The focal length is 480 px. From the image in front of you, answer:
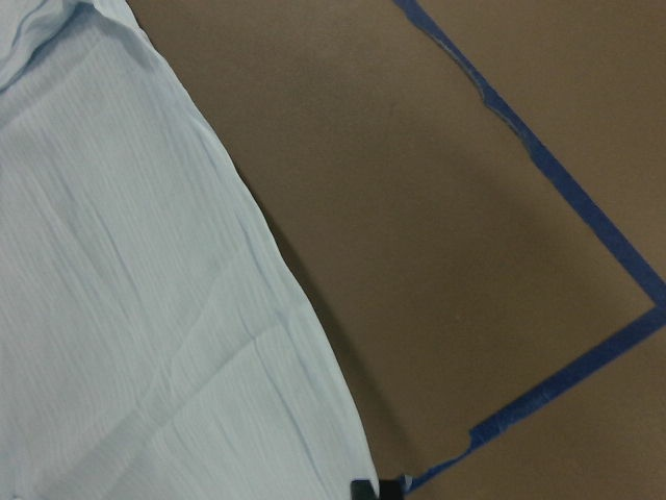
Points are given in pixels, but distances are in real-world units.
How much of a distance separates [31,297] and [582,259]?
34.9 cm

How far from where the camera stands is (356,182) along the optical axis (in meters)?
0.283

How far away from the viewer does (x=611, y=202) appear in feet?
0.812

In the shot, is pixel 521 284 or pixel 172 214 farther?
pixel 172 214

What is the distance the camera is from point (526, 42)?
0.265 m

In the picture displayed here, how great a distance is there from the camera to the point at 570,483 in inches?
9.51

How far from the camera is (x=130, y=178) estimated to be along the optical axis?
32.2 centimetres

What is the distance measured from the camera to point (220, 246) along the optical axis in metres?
0.300

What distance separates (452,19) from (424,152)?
0.259 ft

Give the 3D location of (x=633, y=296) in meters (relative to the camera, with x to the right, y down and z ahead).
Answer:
(0.150, 0.024, 0.241)

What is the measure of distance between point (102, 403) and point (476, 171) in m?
0.273

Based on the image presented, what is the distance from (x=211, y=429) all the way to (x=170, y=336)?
0.063 metres

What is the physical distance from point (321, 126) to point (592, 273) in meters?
0.171

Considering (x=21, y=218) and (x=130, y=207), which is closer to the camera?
(x=130, y=207)

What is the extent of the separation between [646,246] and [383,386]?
0.154 metres

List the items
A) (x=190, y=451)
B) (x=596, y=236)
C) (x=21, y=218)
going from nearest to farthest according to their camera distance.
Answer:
(x=596, y=236) → (x=190, y=451) → (x=21, y=218)

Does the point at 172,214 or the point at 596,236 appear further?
the point at 172,214

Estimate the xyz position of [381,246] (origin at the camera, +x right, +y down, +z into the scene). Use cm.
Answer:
(2.7, -0.1, 27.6)

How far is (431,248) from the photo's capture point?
269mm

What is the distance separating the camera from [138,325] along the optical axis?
0.311 metres

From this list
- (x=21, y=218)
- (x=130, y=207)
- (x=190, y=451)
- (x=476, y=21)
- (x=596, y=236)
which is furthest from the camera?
(x=21, y=218)

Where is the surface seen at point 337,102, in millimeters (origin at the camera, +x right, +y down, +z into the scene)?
(2, -88, 290)

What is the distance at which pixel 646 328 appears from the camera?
23.9 cm
